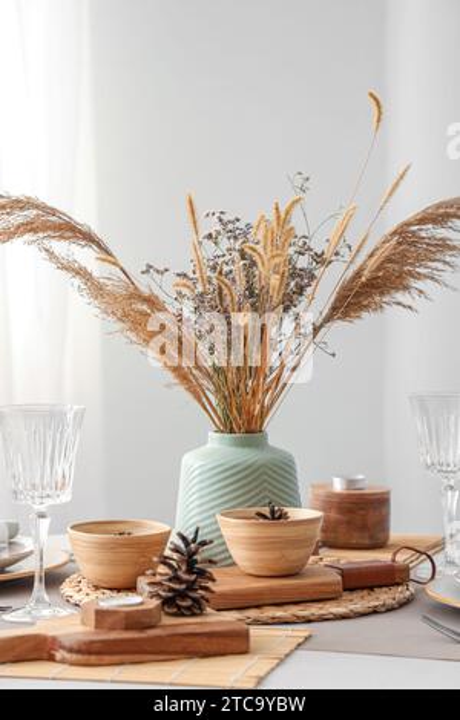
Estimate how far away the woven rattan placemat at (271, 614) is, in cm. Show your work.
Edge pixels: (60, 592), (411, 601)
Real size ≈ 34.5 cm
Apparent size = √((411 - 60)² + (601 - 592)²) = 351 px
Focal length ≈ 1450 px
Distance = focal length · real size / apparent size = 1450 · 34.5 / 351 = 142.5 cm
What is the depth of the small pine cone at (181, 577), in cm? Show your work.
Edge pixels: (181, 532), (181, 617)
Real size ≈ 7.8 cm
Apparent size = 617 - 532 = 85 px
Distance = focal length · real size / apparent size = 1450 · 7.8 / 85 = 133.1 cm
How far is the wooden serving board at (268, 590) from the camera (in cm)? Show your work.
Edge pixels: (212, 588), (342, 586)
Real size ≈ 12.9 cm
Apparent size = √((342 - 212)² + (588 - 586)²) = 130 px
Distance = focal length · real size / apparent size = 1450 · 12.9 / 130 = 143.9 cm
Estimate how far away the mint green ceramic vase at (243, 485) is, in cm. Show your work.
Edge pixels: (224, 433), (224, 565)
Real size ≈ 14.7 cm
Apparent size = 565 - 433 = 132 px
Distance = focal length · real size / apparent size = 1450 · 14.7 / 132 = 161.5 cm
